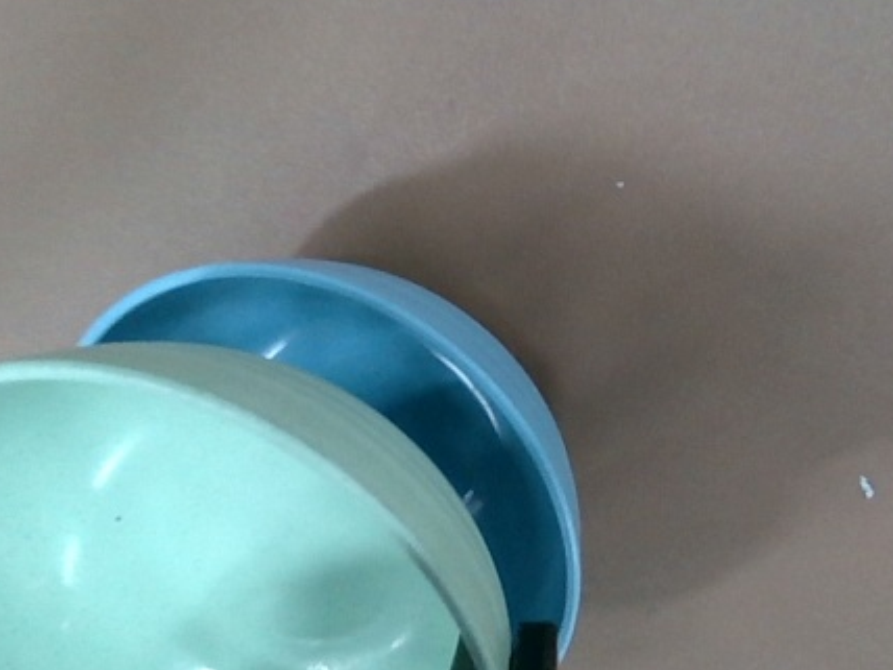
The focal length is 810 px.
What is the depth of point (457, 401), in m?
0.210
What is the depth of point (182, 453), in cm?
17.0
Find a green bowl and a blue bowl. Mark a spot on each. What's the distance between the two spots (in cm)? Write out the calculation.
Green bowl: at (159, 577), depth ~ 17.8 cm
Blue bowl: at (453, 420), depth ~ 21.2 cm
Difference across the image ~ 6.9 cm
Depth difference = 21.2 - 17.8 = 3.4 cm
Straight-line distance = sqrt(difference across the image**2 + depth difference**2) = sqrt(6.9**2 + 3.4**2) = 7.7 cm
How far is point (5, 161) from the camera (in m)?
0.232
